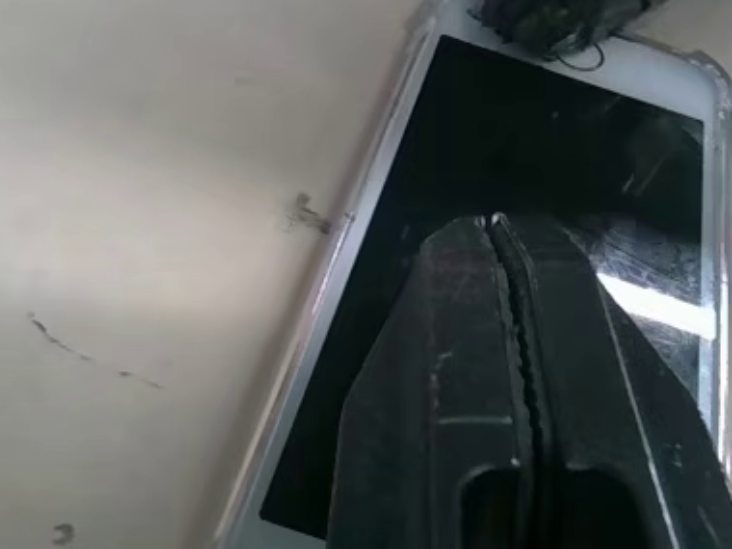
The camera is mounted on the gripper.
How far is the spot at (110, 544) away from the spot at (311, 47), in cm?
Around 8.2 centimeters
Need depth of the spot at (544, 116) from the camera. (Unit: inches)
Around 4.9 inches
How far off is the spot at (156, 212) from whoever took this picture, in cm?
Around 11.2 centimeters
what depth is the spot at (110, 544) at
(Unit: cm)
Around 9.0 centimeters
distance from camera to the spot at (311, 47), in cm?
Around 12.9 centimeters
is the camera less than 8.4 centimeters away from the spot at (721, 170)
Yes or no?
No
